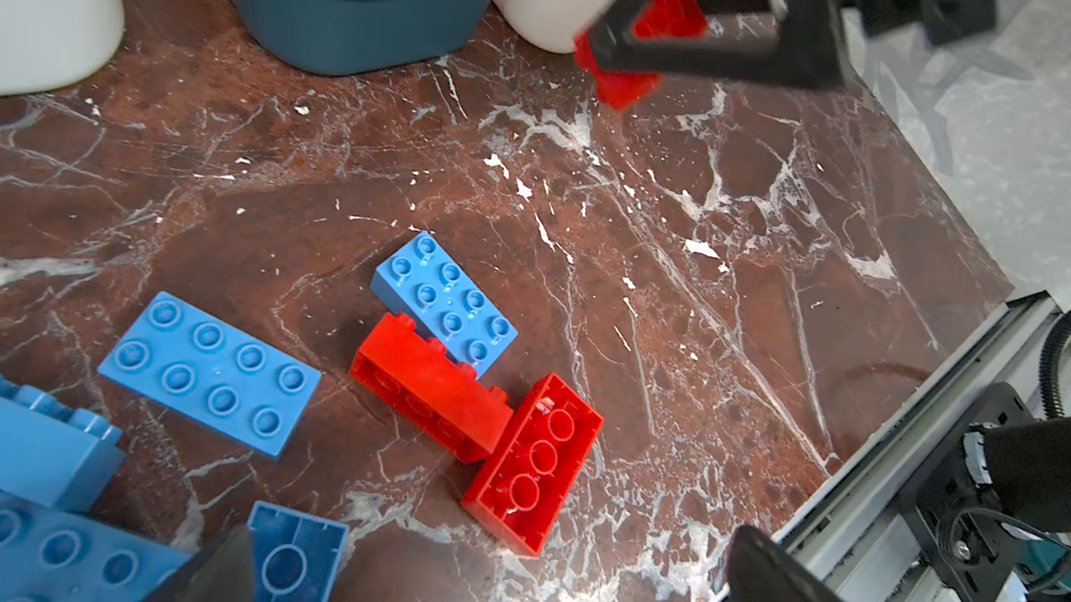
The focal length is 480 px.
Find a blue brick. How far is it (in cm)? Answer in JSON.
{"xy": [187, 360], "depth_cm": 16.8}
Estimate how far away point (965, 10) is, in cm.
10.9
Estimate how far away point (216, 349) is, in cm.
16.9
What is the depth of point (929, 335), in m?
0.391
